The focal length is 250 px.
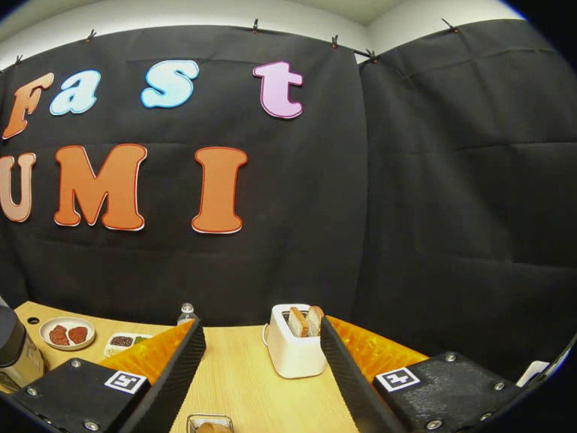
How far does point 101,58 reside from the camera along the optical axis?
513mm

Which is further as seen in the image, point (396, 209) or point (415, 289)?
point (396, 209)

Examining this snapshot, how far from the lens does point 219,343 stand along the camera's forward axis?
616mm

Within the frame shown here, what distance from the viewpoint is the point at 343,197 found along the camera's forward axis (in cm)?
91.4

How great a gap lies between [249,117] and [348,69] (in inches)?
24.15

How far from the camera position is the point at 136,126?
629 mm

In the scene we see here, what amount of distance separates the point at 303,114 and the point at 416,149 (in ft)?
1.50

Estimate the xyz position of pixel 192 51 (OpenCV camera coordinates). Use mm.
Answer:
(-343, -726, 665)

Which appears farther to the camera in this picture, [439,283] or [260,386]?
[439,283]

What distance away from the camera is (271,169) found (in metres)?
0.81

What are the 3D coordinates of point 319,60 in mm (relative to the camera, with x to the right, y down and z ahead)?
(168, -800, 878)

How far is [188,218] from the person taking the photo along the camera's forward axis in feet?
2.39

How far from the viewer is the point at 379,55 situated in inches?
38.07

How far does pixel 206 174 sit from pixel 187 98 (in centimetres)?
32.7

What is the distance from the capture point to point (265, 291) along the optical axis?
32.83 inches

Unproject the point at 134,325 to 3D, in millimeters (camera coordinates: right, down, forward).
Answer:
(-509, 431, 618)

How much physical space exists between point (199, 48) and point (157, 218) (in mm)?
763

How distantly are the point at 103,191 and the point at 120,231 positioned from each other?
0.533ft

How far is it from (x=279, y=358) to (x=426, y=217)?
0.66 m

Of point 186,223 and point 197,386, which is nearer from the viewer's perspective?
point 197,386

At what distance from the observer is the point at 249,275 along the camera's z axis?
0.81 m
